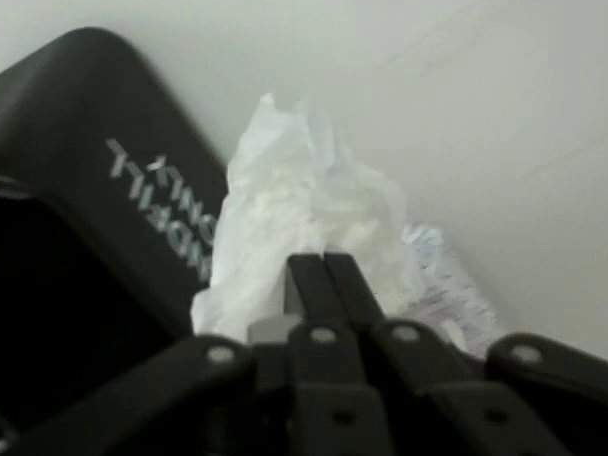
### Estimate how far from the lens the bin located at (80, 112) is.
31.0 centimetres

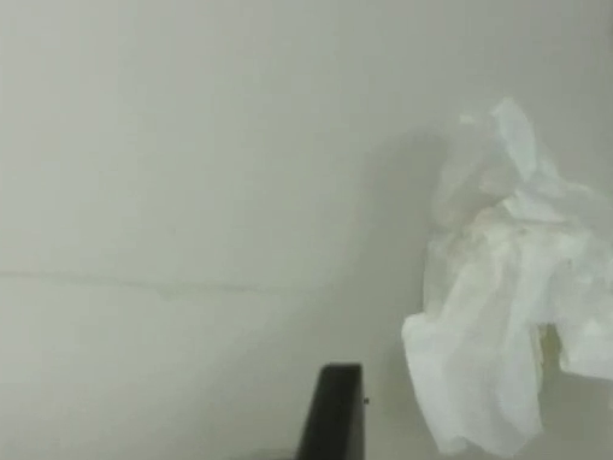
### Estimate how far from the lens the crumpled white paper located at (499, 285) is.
19.4 centimetres

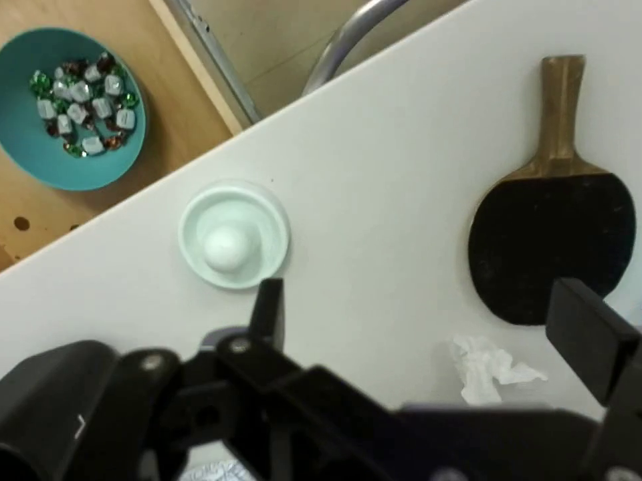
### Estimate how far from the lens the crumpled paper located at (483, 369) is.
47.7 centimetres

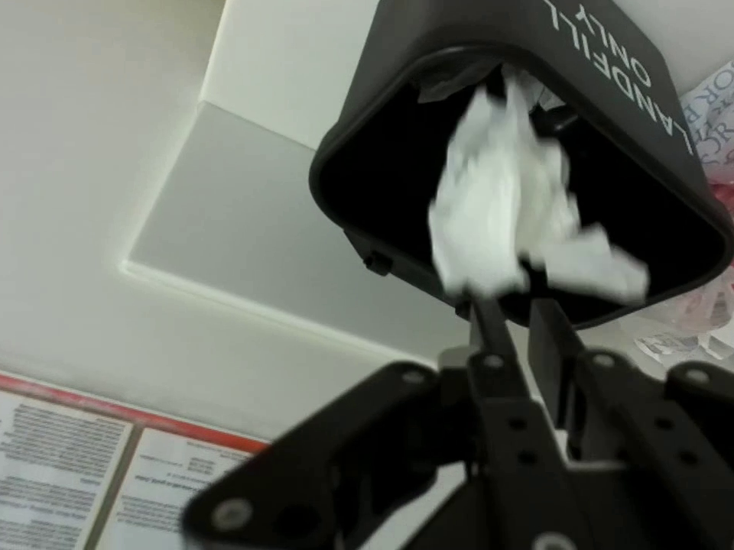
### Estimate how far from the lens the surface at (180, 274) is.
39.4 centimetres

